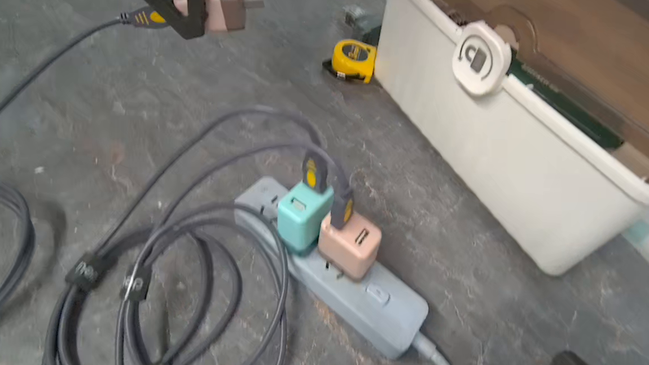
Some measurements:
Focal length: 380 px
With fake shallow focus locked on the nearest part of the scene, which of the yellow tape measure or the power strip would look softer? the yellow tape measure
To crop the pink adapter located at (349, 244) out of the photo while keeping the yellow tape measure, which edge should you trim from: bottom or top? bottom
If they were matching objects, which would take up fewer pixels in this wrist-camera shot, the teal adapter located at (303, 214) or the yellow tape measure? the yellow tape measure
